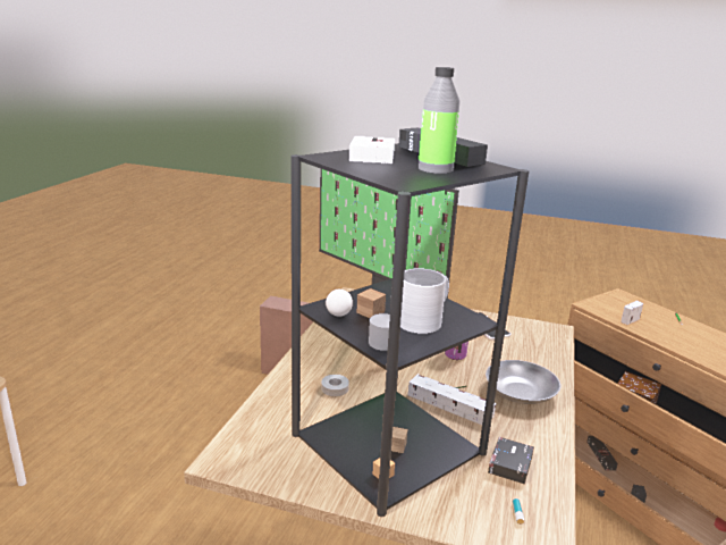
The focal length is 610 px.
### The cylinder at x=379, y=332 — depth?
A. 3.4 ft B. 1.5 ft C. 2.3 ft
A

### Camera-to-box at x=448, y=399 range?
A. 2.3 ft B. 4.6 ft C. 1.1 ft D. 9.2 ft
B

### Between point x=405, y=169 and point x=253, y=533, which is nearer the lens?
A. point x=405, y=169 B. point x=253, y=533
A

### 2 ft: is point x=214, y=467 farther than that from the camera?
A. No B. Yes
B

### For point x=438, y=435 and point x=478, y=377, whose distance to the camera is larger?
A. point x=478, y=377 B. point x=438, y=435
A

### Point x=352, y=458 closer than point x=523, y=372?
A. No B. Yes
B

